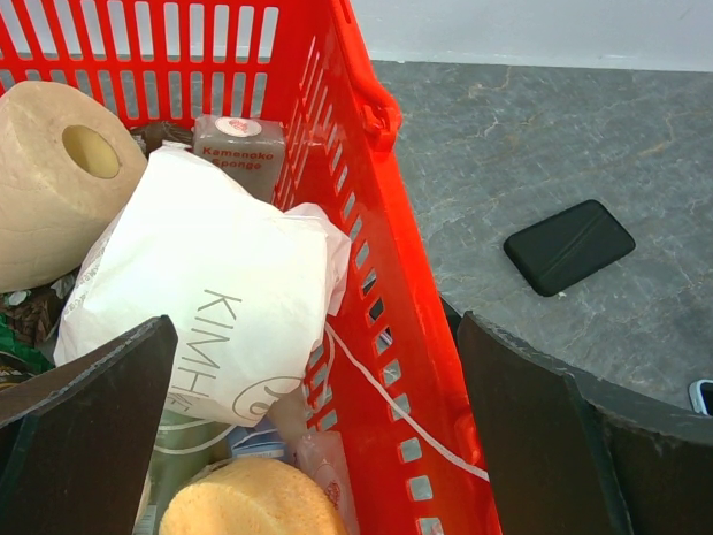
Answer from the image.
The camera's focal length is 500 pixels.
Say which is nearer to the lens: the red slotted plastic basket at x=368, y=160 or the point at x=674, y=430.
The point at x=674, y=430 is closer to the camera.
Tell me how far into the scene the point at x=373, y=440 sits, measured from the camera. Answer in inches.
About 9.8 inches.
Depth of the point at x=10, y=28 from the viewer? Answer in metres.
About 0.306 metres from the camera.
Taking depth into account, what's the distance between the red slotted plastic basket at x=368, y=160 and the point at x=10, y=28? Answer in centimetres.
About 26.1 centimetres.
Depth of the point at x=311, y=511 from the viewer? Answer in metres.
Its depth is about 0.231 metres.
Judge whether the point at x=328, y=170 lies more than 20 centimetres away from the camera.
yes
